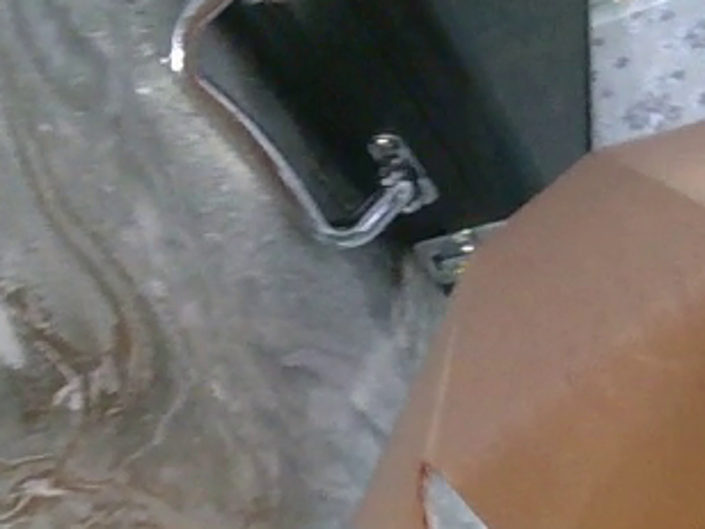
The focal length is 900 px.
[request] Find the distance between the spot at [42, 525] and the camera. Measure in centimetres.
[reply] 18.7
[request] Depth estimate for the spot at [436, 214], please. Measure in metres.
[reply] 0.334
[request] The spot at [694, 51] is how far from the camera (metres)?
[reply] 0.814
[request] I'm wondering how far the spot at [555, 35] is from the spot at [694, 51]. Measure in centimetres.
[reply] 48.5
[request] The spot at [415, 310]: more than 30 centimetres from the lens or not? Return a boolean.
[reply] true
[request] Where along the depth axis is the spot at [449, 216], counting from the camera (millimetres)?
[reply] 334
